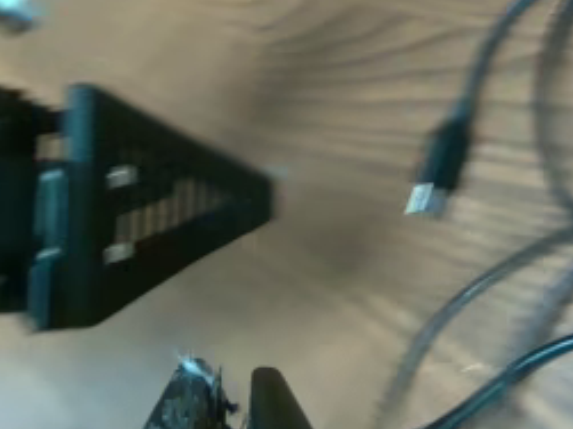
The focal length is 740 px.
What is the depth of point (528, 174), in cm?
28.1
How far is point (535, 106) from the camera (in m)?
0.286
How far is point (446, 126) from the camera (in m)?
0.311
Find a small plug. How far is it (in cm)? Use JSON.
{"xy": [446, 154], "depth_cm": 30.7}
